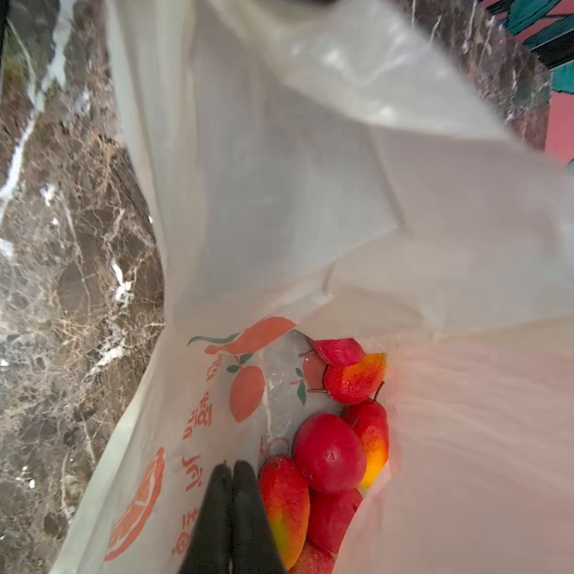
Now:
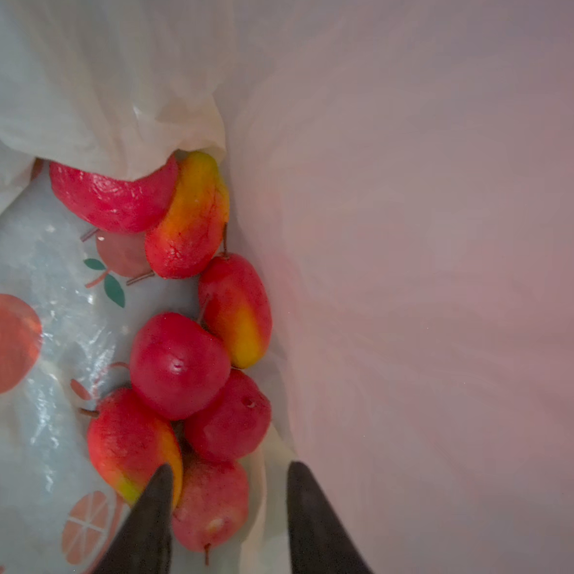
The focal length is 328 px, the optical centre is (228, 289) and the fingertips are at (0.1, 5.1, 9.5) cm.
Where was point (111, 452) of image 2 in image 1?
[280, 494]
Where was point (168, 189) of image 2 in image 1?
[361, 354]
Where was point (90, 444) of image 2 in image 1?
[264, 478]
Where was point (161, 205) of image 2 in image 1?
[354, 360]
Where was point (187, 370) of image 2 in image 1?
[335, 465]
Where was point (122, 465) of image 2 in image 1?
[284, 507]
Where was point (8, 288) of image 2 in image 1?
[262, 367]
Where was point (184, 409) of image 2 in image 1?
[324, 488]
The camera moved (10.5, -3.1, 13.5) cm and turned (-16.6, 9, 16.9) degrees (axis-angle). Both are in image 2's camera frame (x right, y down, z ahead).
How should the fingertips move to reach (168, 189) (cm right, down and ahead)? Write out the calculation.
Same point in image 1: (361, 354)
Lens distortion: small
Without the rotation = (361, 354) rotated by (16.6, -9, -16.9) degrees = (303, 226)
Parallax in x = 303 − 168 = 135 px
Pixels from centre = 303 − 228 = 75 px
Depth = (focal length × move right − pixels from centre × move ahead) ÷ parallax = (328 × 10.5 − 75 × 13.5) ÷ 135 = (3444 − 1012.5) ÷ 135 = 2431.5 ÷ 135 = 18.0 cm
Right of the camera ≈ -3.3 cm
Down from the camera ≈ -5.1 cm
From the fingertips = (right, down, depth) − fingertips = (-3.3, -5.1, 18.0) − (0.1, 5.1, 9.5) = (-3.4, -10.2, 8.5) cm
If I closed now, would that point be between the fingertips? no
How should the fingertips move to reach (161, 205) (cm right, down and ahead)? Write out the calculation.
Same point in image 1: (354, 360)
Lens distortion: small
Without the rotation = (354, 360) rotated by (16.6, -9, -16.9) degrees = (298, 234)
Parallax in x = 298 − 161 = 137 px
Pixels from centre = 298 − 228 = 70 px
Depth = (focal length × move right − pixels from centre × move ahead) ÷ parallax = (328 × 10.5 − 70 × 13.5) ÷ 137 = (3444 − 945) ÷ 137 = 2499 ÷ 137 = 18.2 cm
Right of the camera ≈ -3.7 cm
Down from the camera ≈ -4.4 cm
From the fingertips = (right, down, depth) − fingertips = (-3.7, -4.4, 18.2) − (0.1, 5.1, 9.5) = (-3.8, -9.5, 8.7) cm
If I closed now, would that point be between the fingertips? no
